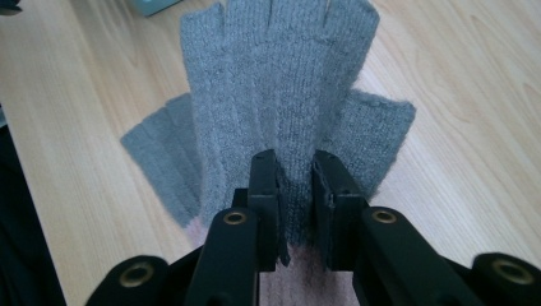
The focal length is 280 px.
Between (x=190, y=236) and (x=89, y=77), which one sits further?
(x=89, y=77)

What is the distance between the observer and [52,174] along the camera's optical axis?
0.773ft

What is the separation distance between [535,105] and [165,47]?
1.062ft

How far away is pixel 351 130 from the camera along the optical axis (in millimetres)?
139

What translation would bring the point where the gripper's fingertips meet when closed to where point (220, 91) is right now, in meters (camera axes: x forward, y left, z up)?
(0.012, 0.031, 0.034)

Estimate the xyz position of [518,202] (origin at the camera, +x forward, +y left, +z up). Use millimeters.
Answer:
(215, -194, -39)

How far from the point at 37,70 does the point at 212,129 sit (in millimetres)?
238

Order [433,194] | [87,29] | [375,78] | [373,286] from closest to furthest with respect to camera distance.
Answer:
1. [373,286]
2. [433,194]
3. [375,78]
4. [87,29]

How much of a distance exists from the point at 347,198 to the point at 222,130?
0.232 ft

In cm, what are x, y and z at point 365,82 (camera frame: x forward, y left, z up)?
(24.0, -8.3, 6.1)

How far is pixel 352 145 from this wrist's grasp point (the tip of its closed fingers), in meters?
0.042

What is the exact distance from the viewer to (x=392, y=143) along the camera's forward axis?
14.1cm

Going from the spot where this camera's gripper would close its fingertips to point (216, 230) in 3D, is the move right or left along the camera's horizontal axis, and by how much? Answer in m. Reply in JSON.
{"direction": "left", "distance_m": 0.021}

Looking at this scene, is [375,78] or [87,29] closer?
[375,78]

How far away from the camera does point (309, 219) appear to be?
10.4cm

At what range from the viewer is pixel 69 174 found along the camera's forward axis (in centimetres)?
23.5

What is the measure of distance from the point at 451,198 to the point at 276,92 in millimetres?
189

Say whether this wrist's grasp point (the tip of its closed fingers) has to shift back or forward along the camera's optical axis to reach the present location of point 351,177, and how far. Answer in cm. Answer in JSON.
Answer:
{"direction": "back", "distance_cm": 2.9}

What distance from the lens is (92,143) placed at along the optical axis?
24.0 cm

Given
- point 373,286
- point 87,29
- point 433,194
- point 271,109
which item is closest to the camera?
point 373,286

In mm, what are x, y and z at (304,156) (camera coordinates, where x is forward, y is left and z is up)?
(101, -12, -1)

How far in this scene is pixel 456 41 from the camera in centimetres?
24.5

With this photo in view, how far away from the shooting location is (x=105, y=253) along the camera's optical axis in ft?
0.720

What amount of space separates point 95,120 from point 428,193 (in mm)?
288

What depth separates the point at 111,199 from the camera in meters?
0.229

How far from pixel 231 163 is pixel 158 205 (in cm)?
13.0

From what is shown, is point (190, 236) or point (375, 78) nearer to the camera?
point (190, 236)
